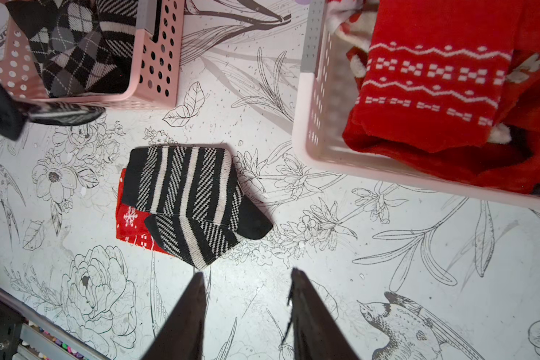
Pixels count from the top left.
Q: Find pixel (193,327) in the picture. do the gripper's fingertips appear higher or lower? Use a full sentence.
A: In the picture, the gripper's fingertips appear higher than pixel (193,327).
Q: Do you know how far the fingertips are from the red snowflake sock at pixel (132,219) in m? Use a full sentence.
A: Measured from the fingertips, the red snowflake sock at pixel (132,219) is 0.258 metres away.
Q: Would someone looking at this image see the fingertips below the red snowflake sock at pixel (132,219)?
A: Yes.
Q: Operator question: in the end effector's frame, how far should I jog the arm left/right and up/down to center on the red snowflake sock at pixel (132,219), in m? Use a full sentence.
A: The sideways and vertical offset from the gripper's axis to the red snowflake sock at pixel (132,219) is 0.146 metres left and 0.125 metres down.
